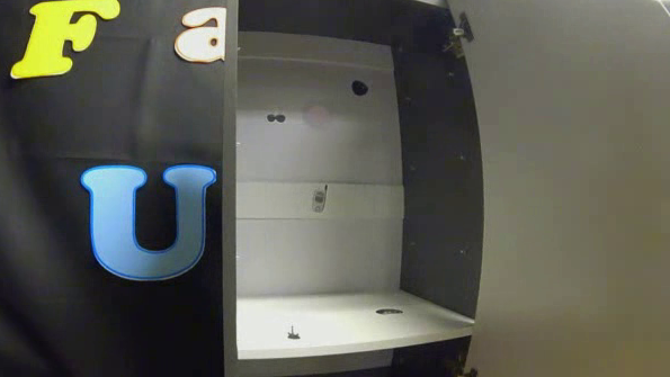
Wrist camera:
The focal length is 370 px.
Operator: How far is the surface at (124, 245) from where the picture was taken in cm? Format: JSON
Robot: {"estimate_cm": 73}
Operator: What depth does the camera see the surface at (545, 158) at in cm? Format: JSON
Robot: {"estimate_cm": 40}
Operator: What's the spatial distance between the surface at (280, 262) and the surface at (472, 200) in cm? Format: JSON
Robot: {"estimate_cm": 38}
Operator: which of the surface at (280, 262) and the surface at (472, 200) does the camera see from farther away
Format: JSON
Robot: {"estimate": "surface at (280, 262)"}
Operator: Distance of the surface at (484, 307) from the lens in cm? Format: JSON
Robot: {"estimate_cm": 47}
